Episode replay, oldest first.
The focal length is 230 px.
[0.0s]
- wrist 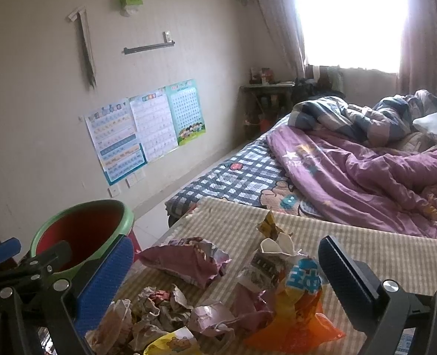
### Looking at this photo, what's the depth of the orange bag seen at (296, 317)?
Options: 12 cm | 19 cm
19 cm

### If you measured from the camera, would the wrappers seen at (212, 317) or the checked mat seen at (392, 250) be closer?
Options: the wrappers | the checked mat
the wrappers

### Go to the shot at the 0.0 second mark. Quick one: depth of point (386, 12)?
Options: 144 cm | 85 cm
144 cm

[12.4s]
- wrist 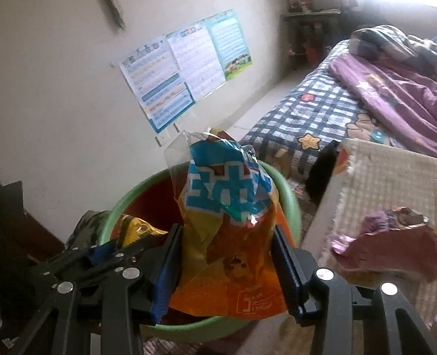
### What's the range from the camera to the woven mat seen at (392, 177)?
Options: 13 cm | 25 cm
25 cm

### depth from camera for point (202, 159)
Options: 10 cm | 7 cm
10 cm

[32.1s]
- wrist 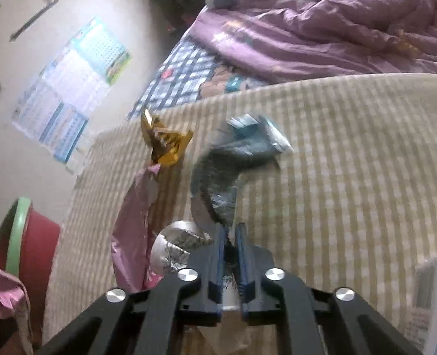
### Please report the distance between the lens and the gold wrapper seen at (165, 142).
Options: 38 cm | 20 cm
20 cm

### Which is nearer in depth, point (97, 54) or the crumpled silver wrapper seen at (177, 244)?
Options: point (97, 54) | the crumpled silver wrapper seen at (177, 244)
the crumpled silver wrapper seen at (177, 244)

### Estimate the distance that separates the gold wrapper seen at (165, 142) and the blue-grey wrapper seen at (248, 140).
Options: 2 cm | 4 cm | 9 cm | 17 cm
9 cm

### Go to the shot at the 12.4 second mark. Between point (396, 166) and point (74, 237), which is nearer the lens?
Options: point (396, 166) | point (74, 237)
point (396, 166)

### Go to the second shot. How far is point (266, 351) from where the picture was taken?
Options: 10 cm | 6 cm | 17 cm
17 cm

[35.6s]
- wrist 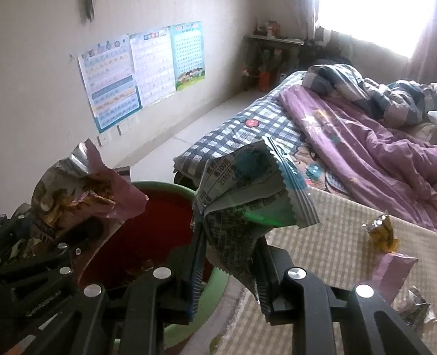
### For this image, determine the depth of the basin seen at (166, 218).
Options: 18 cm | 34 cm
34 cm

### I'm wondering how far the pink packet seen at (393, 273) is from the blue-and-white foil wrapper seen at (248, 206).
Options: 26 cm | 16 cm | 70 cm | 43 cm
26 cm

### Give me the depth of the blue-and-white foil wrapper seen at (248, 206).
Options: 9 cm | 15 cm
9 cm

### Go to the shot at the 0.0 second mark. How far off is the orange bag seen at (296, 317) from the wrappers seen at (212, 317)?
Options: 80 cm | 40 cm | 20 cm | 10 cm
10 cm

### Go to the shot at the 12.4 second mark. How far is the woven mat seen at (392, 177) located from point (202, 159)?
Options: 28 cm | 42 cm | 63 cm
28 cm

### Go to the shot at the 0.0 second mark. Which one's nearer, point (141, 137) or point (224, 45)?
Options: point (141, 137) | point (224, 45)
point (141, 137)

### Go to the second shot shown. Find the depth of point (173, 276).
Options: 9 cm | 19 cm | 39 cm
9 cm

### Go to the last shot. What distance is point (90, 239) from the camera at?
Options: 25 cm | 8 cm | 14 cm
14 cm

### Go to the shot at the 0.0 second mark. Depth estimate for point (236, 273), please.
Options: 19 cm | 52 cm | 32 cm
32 cm

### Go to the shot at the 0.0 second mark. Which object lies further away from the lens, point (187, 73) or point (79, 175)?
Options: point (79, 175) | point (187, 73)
point (187, 73)

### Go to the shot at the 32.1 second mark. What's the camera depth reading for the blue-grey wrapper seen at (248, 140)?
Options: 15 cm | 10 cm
15 cm

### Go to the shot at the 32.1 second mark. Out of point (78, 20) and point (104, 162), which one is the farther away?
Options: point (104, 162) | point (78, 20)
point (78, 20)

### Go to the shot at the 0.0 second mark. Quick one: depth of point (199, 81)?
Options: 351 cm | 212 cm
212 cm

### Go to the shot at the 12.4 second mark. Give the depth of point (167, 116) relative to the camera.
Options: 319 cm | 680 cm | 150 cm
150 cm

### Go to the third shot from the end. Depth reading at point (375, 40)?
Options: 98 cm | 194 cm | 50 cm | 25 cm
98 cm

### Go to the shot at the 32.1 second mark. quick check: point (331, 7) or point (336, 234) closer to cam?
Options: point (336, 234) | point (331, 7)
point (336, 234)

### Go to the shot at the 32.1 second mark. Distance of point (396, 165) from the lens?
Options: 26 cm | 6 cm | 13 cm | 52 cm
13 cm

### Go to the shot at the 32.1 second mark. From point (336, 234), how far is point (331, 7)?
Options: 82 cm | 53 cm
82 cm

